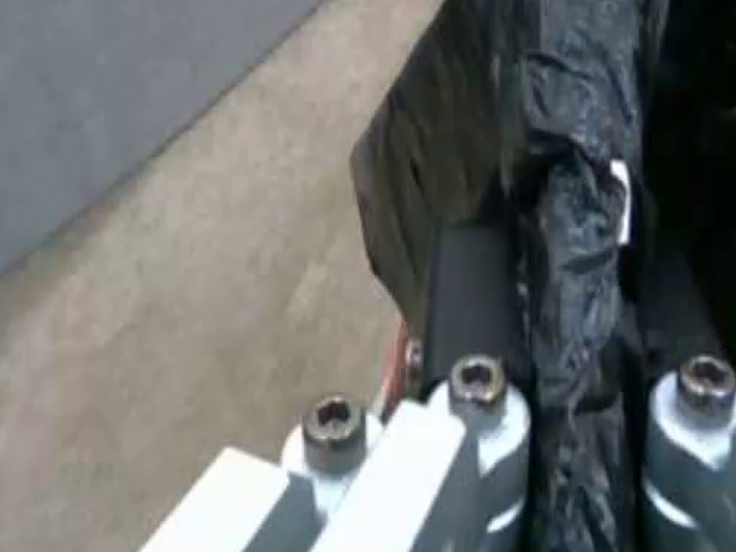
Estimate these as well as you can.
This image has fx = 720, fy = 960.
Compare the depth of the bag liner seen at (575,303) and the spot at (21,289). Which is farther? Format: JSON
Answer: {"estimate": "spot at (21,289)"}
